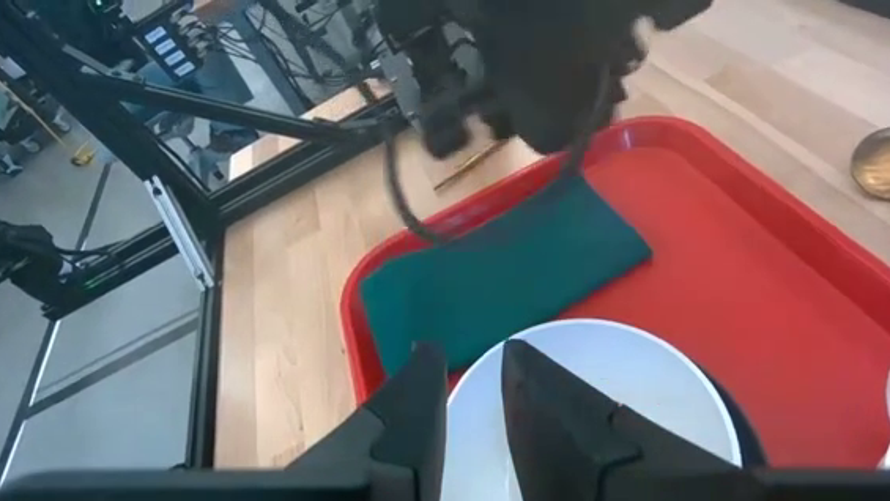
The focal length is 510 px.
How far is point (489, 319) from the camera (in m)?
0.418
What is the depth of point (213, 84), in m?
1.897
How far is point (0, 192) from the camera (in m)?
4.112
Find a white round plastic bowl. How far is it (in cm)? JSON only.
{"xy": [624, 361], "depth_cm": 28.8}
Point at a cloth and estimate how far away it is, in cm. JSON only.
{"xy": [467, 290], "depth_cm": 44.5}
